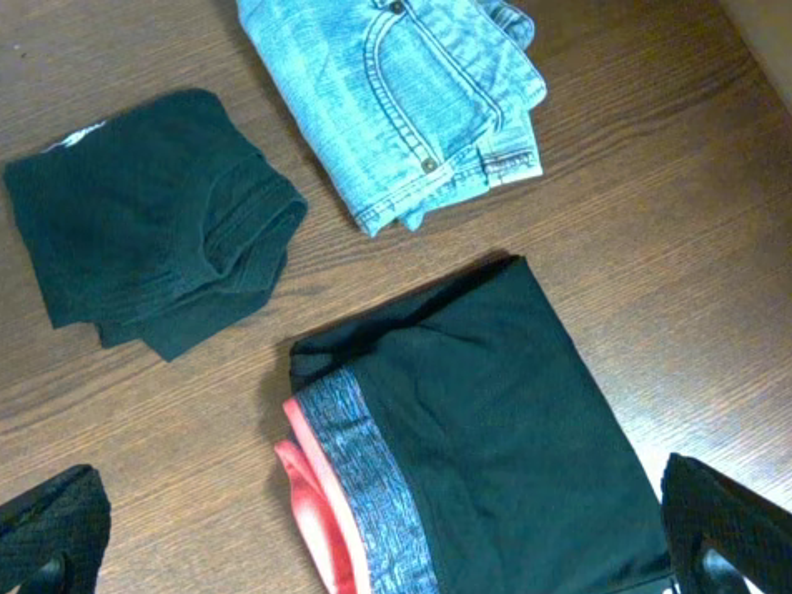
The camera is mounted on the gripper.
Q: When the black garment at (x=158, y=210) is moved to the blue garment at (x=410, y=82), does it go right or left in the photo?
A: right
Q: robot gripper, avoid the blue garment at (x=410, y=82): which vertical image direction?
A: down
